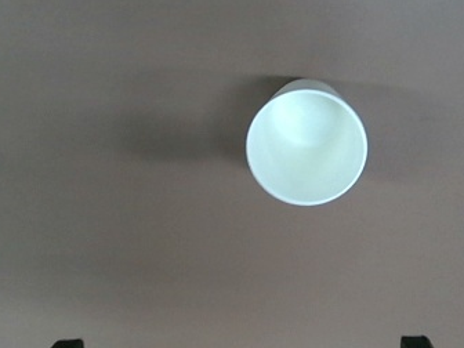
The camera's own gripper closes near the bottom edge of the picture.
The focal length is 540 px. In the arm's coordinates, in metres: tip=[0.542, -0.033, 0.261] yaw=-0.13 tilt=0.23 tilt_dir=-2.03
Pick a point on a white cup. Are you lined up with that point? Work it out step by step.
White cup: pixel (307, 136)
Where the gripper would land: (284, 120)
Gap right in the image ≈ 0.018 m
Gap up in the image ≈ -0.011 m
Image right, in the arm's axes = (cos(yaw), sin(yaw)) = (cos(-0.13), sin(-0.13)) = (0.992, -0.130)
Image up, in the arm's axes = (-sin(yaw), cos(yaw)) = (0.130, 0.992)
Move = gap right × image right + gap up × image up = 0.018 × (0.992, -0.130) + (-0.011) × (0.130, 0.992) = (0.016, -0.013) m
Target = tip + move = (0.542, -0.033) + (0.016, -0.013) = (0.558, -0.046) m
Distance to move = √(0.016² + (-0.013)²) = 0.021 m
Lined up (within 0.02 m)? 0.021 ≥ 0.02, so no
